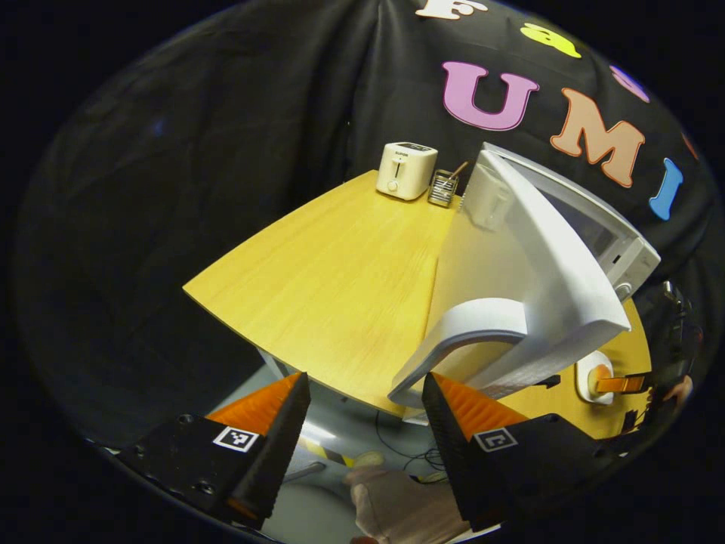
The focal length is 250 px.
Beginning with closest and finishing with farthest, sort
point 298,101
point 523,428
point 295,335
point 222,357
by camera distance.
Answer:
point 523,428 → point 295,335 → point 298,101 → point 222,357

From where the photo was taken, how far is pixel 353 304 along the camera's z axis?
34.4 centimetres

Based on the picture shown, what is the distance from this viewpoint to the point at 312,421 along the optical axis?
2.820 ft

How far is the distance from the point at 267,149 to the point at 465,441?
2.229ft

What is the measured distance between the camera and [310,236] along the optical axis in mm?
459

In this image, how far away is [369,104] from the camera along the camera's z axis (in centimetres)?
69.4

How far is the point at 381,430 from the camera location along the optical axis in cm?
85.5

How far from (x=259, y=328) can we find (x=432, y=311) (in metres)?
0.238

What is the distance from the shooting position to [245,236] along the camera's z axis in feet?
1.940

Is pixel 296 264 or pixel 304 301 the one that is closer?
pixel 304 301

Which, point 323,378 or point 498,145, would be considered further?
point 498,145

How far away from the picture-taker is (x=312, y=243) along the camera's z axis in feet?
1.444

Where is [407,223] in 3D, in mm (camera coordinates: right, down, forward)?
(107, -133, 560)

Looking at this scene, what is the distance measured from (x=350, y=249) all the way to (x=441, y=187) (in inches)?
16.30

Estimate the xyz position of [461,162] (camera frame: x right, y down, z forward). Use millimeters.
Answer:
(342, -436, 708)

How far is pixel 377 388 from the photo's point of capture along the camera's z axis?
0.816 ft

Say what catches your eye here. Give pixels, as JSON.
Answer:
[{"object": "small wire holder", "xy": [442, 189]}]

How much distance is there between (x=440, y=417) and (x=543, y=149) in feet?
2.803
